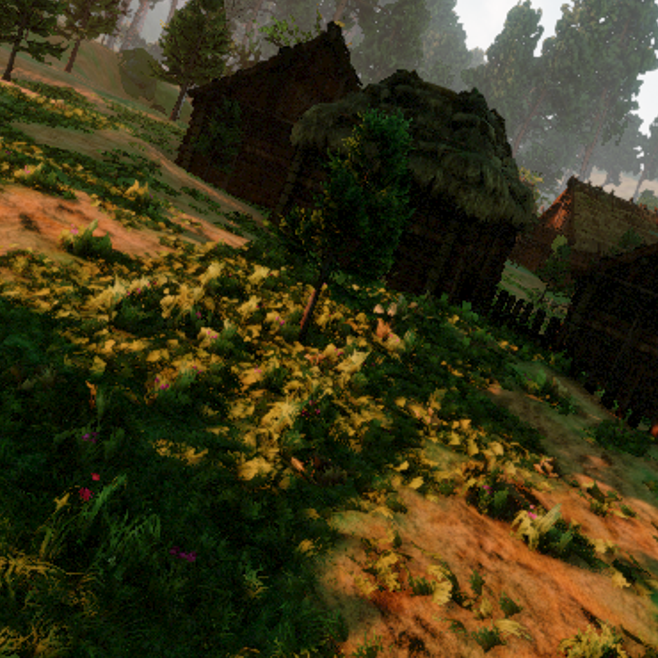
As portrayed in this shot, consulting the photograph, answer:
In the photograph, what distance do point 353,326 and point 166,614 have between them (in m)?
6.90

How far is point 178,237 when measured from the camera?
11.9m

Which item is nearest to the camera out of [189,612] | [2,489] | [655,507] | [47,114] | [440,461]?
[189,612]

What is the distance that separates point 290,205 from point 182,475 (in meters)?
14.5

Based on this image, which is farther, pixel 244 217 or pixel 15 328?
pixel 244 217

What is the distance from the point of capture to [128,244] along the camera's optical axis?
10.2m

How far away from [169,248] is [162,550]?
7.63 meters

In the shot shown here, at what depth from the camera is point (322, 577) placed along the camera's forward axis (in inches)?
174

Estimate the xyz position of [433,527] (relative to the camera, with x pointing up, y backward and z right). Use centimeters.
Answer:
(-180, -546, 100)

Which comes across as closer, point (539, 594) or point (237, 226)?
point (539, 594)

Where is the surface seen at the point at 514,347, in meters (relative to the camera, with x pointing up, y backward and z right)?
(-0.39, -13.00, 4.39)

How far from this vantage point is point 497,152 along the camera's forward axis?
1687cm

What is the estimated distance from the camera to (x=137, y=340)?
6.89 meters

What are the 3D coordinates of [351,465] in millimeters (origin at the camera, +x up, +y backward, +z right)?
(-1325, -5932, 265)

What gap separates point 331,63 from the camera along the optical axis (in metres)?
22.9

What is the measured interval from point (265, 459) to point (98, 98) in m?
34.3

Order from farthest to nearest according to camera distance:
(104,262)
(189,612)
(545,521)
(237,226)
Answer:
(237,226)
(104,262)
(545,521)
(189,612)

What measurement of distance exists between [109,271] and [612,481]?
7739 millimetres

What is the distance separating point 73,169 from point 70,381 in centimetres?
937

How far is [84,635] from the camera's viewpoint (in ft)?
11.3

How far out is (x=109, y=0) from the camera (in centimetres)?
4095

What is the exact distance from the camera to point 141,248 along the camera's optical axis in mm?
10325

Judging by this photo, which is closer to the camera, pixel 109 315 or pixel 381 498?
pixel 381 498
